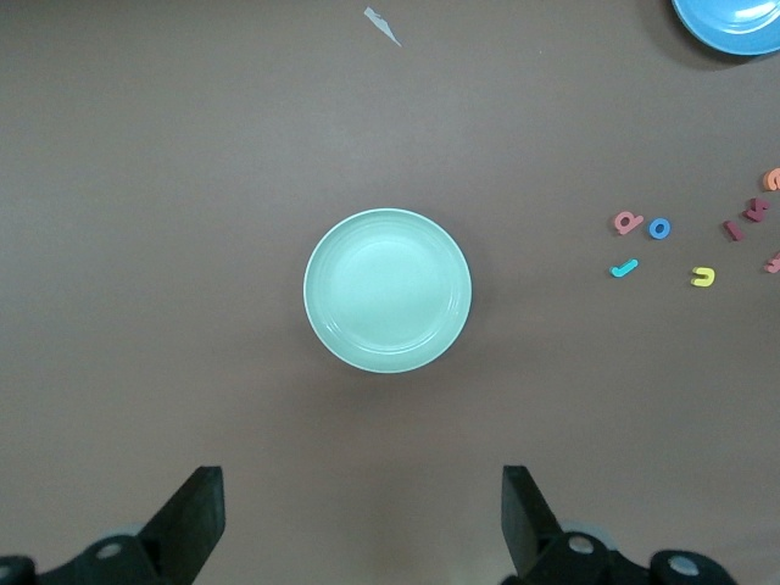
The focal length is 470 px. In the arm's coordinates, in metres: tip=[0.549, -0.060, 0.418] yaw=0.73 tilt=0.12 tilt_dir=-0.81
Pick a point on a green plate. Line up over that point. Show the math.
Green plate: at (388, 280)
Spot straight below the gripper: (383, 276)
Gap right in the image ~ 0.005 m
Gap up in the image ~ -0.005 m
Image right, in the arm's axes = (cos(yaw), sin(yaw)) = (cos(0.73), sin(0.73)) = (0.745, 0.667)
Image up, in the arm's axes = (-sin(yaw), cos(yaw)) = (-0.667, 0.745)
Move = gap right * image right + gap up * image up = 0.005 * (0.745, 0.667) + (-0.005) * (-0.667, 0.745) = (0.007, 0.000) m
Goal = tip + move = (0.549, -0.060) + (0.007, 0.000) = (0.556, -0.060) m
Distance to move = sqrt(0.007**2 + 0.000**2) = 0.007 m
Lined up before moving (within 0.02 m)? 0.007 < 0.02, so yes
